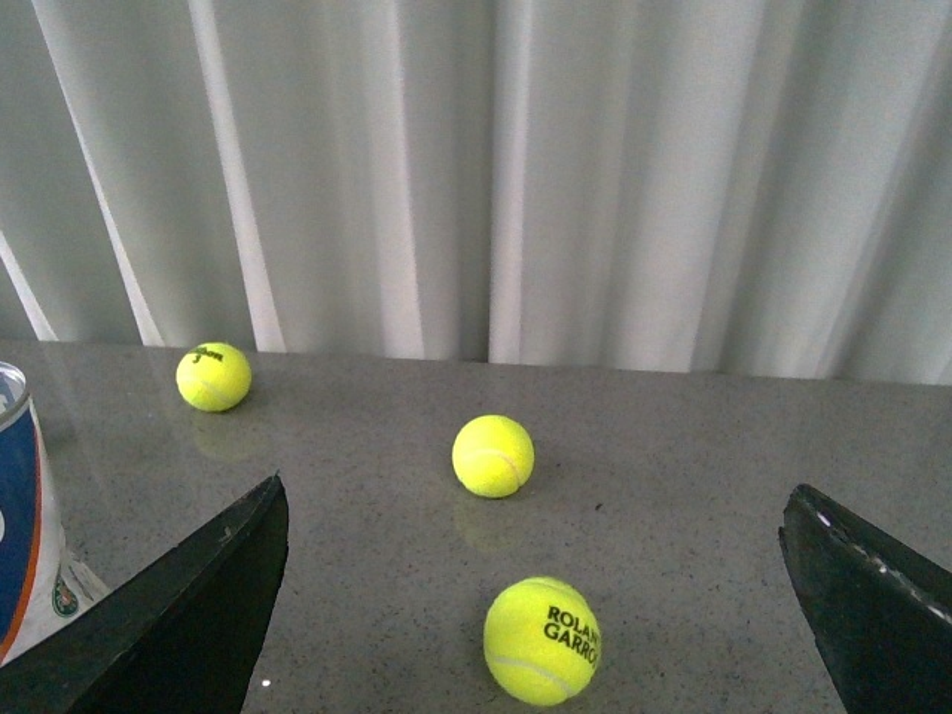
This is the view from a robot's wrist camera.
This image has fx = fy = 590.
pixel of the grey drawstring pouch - Grey drawstring pouch not found.
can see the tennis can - Yes.
